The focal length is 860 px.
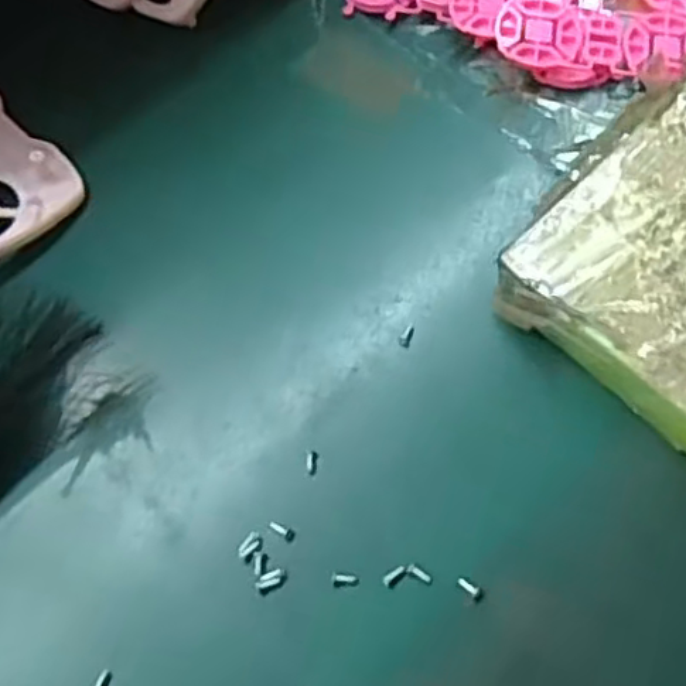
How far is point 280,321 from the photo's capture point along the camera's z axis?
278 mm

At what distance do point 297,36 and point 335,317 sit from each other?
0.409 ft

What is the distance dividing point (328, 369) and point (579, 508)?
0.09 metres

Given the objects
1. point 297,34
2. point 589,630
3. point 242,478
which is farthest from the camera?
point 297,34

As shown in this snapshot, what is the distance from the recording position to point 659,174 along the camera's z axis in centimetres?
24.9

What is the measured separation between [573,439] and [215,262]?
0.424 feet

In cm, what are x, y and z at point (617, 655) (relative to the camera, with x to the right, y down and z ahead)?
(7.0, 8.0, 21.8)

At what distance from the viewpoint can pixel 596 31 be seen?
294 millimetres

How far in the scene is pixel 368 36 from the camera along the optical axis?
32.4 cm

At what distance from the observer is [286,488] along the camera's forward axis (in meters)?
0.25

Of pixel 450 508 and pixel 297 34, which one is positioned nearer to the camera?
pixel 450 508

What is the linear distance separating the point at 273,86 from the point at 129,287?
3.63 inches

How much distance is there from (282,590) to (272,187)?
0.443ft

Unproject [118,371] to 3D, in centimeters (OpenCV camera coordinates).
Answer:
(-6.8, 0.8, 27.9)

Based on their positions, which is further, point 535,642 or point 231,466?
point 231,466

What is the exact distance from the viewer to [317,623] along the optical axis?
0.768 ft

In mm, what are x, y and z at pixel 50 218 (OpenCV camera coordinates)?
(-97, -42, 305)

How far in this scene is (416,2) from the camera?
0.32m

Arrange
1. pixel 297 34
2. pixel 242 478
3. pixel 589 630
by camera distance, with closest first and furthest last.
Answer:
pixel 589 630 → pixel 242 478 → pixel 297 34

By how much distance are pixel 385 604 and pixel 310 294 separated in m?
0.10

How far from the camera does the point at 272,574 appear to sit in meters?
0.24

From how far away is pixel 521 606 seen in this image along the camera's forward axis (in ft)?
0.74

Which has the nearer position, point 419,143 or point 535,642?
point 535,642
